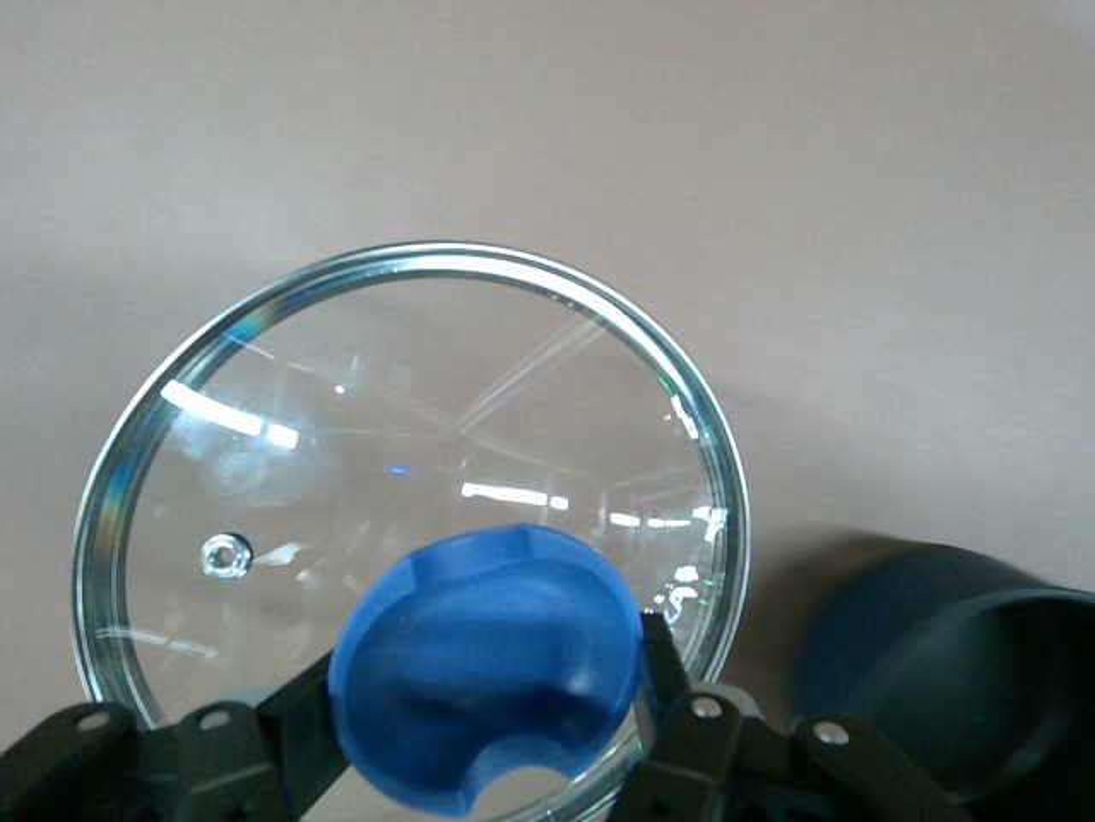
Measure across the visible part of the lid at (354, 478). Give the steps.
Actual size ≈ 18.1 cm
Edge pixels: (82, 502), (733, 445)
Size in the image = √((733 − 82)² + (502 − 445)²) = 653 px
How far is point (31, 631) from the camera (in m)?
0.371
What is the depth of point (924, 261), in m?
0.353
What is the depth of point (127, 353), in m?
0.357
